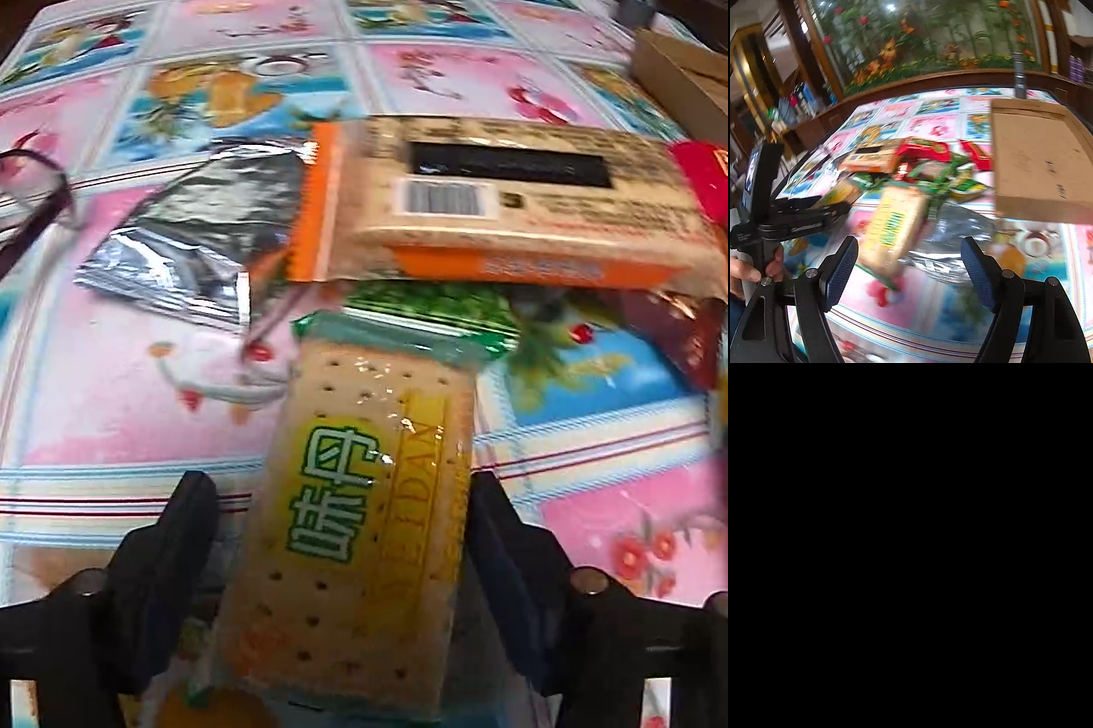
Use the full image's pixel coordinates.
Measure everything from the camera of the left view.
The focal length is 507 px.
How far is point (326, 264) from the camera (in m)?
0.13
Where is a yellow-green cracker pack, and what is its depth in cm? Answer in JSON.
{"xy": [358, 519], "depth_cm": 10.2}
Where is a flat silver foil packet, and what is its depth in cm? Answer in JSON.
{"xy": [210, 239], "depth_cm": 15.3}
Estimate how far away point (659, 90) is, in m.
0.28
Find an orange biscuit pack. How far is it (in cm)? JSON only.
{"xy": [515, 206], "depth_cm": 12.3}
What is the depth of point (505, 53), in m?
0.30
